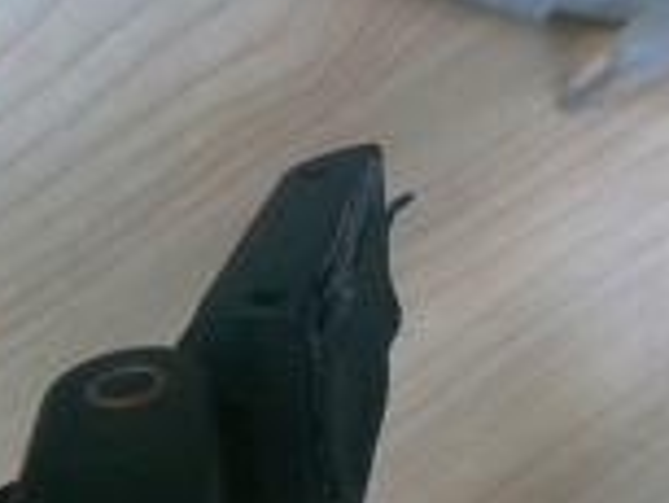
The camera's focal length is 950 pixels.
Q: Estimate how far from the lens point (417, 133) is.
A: About 18.5 cm
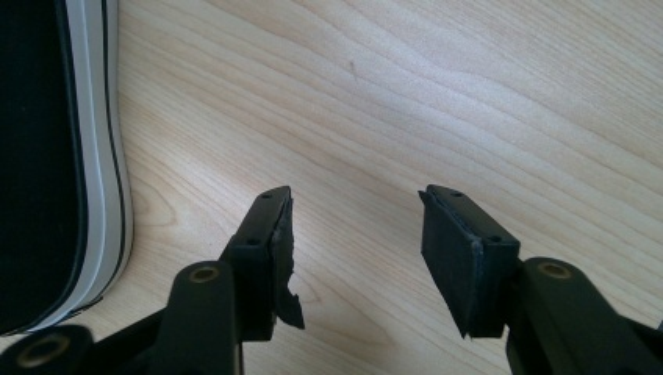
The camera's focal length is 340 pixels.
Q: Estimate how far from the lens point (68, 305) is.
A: About 13.0 cm
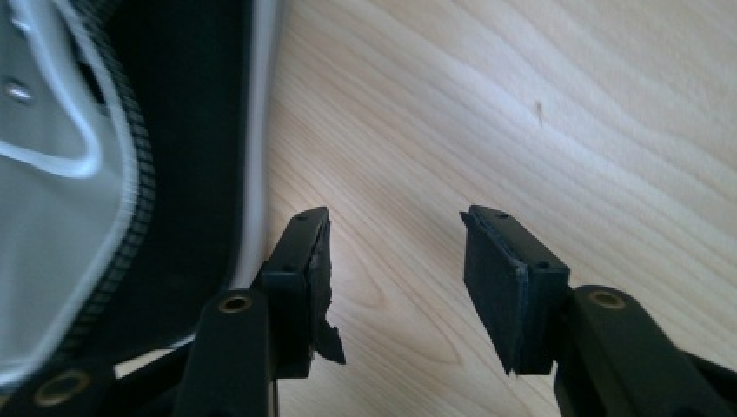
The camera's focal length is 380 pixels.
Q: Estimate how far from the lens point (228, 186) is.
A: About 12.5 cm
